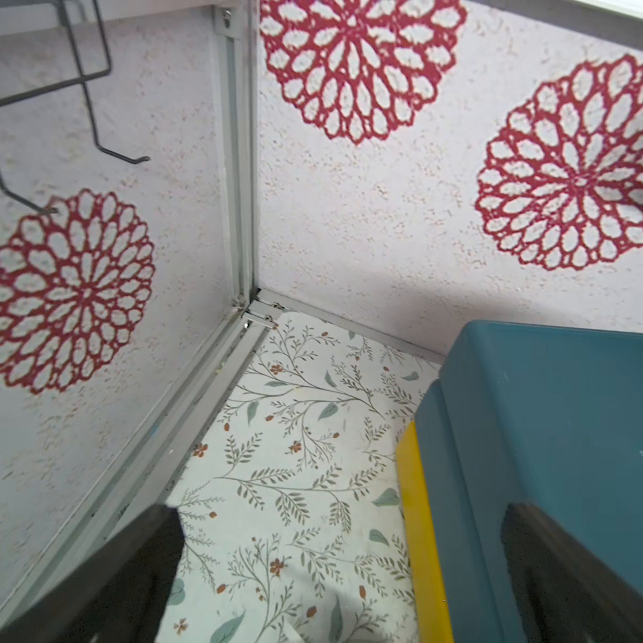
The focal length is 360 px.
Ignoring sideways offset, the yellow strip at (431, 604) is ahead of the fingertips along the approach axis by 0.103 metres.
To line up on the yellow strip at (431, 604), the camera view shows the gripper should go down.
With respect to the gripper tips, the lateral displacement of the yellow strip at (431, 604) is 0.067 metres to the right.
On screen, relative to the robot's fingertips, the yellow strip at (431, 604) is lower.
